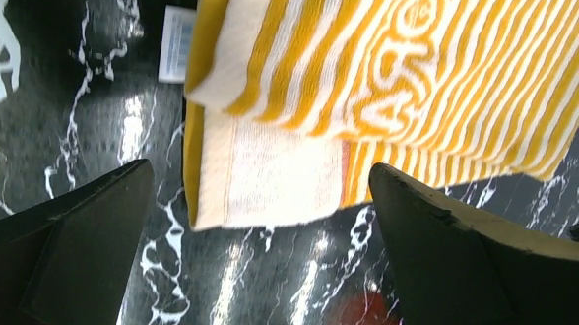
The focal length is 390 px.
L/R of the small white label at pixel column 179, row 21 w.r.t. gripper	left
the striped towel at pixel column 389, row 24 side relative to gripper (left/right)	right
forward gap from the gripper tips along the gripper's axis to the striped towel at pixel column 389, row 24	9 cm
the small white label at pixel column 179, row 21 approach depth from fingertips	7 cm
